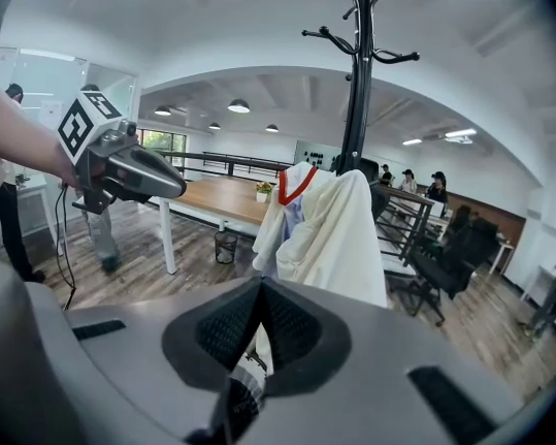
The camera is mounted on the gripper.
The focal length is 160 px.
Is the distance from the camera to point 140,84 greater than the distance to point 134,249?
Yep
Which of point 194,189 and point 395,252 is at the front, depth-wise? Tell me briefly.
point 194,189
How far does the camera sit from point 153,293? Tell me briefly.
Looks like 0.93 m.
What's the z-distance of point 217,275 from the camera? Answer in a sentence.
Its depth is about 1.32 m.
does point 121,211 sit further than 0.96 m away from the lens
Yep
